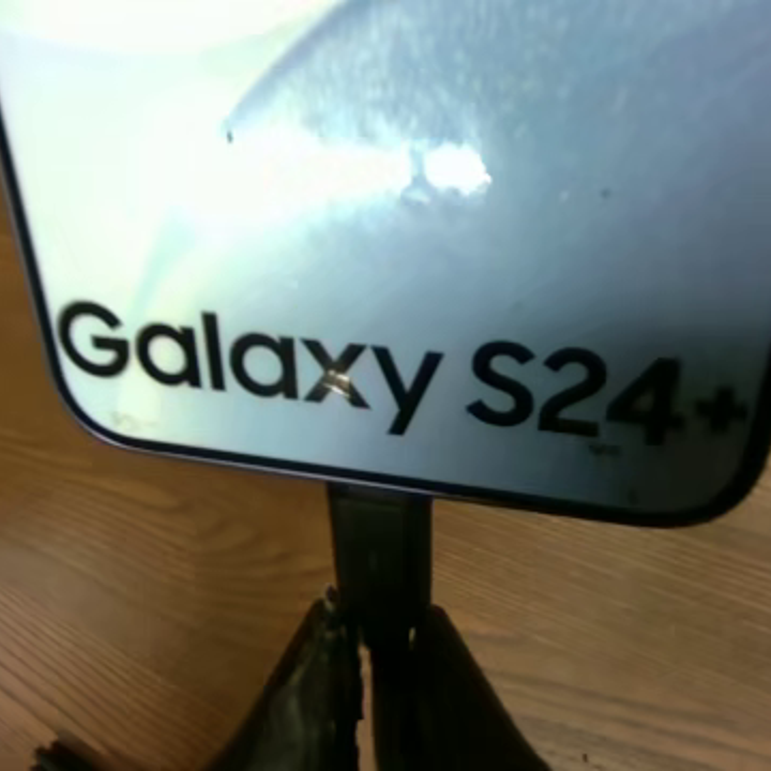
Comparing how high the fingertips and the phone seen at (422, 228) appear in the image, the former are lower.
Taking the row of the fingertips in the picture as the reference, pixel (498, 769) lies below it.
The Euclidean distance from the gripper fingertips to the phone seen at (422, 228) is 5.9 centimetres.
